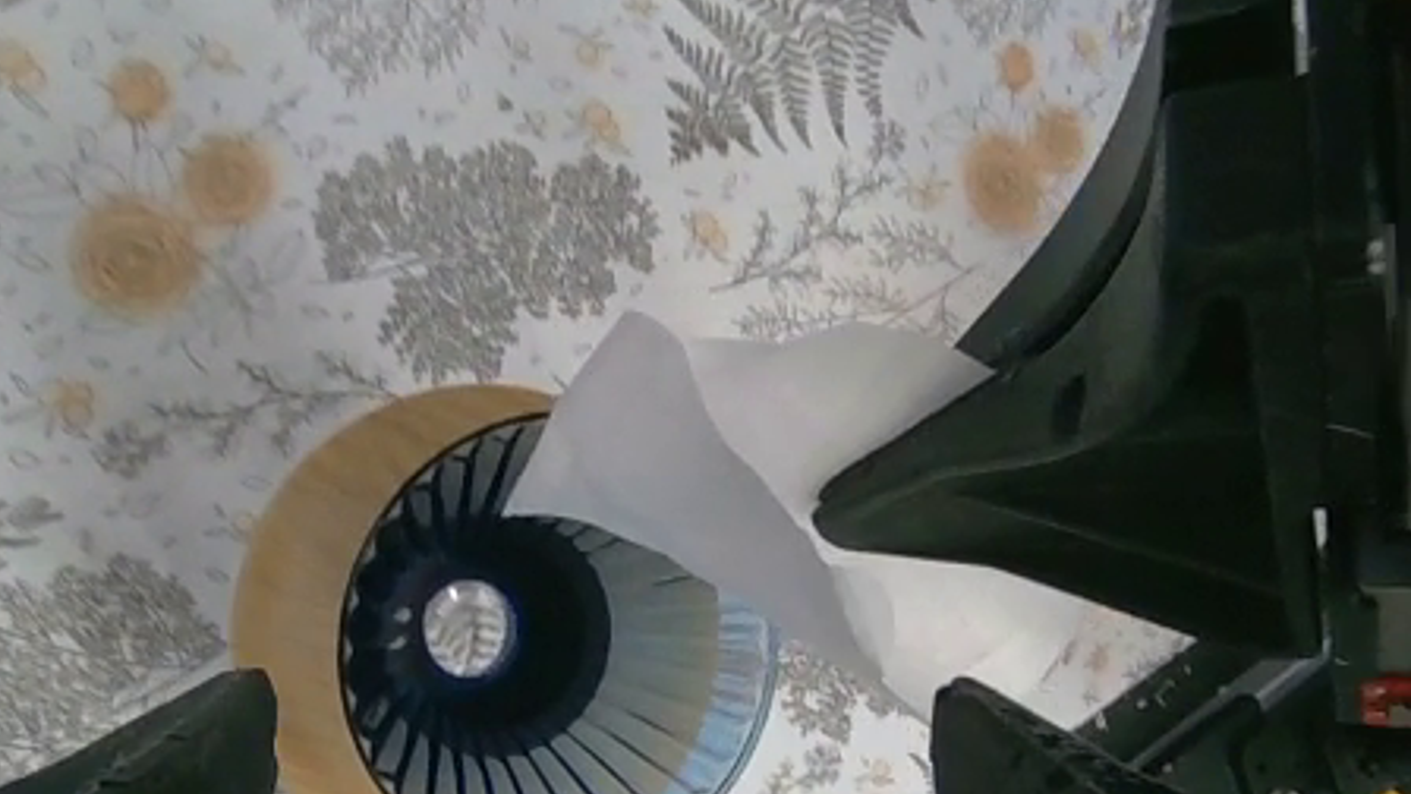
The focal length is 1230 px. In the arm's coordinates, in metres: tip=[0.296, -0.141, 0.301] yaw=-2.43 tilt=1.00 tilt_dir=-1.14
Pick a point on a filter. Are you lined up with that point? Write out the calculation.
Filter: at (716, 480)
Spot straight below the gripper: (258, 649)
Gap right in the picture ≈ 0.037 m
Gap up in the picture ≈ 0.032 m
Picture right, in the arm's axes = (cos(yaw), sin(yaw)) = (cos(-2.43), sin(-2.43)) = (-0.757, -0.653)
Picture up, in the arm's axes = (-sin(yaw), cos(yaw)) = (0.653, -0.757)
Move = gap right × picture right + gap up × picture up = 0.037 × (-0.757, -0.653) + 0.032 × (0.653, -0.757) = (-0.007, -0.048) m
New position = tip + move = (0.296, -0.141) + (-0.007, -0.048) = (0.289, -0.189) m
Distance to move = √((-0.007)² + (-0.048)²) = 0.049 m
Lined up (within 0.02 m)? 0.049 ≥ 0.02, so no
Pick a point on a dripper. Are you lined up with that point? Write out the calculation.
Dripper: at (543, 669)
Spot straight below the gripper: (258, 649)
Gap right in the picture ≈ 0.052 m
Gap up in the picture ≈ -0.003 m
Picture right, in the arm's axes = (cos(yaw), sin(yaw)) = (cos(-2.43), sin(-2.43)) = (-0.757, -0.653)
Picture up, in the arm's axes = (-sin(yaw), cos(yaw)) = (0.653, -0.757)
Move = gap right × picture right + gap up × picture up = 0.052 × (-0.757, -0.653) + (-0.003) × (0.653, -0.757) = (-0.041, -0.032) m
New position = tip + move = (0.296, -0.141) + (-0.041, -0.032) = (0.255, -0.173) m
Distance to move = √((-0.041)² + (-0.032)²) = 0.052 m
Lined up (within 0.02 m)? 0.052 ≥ 0.02, so no
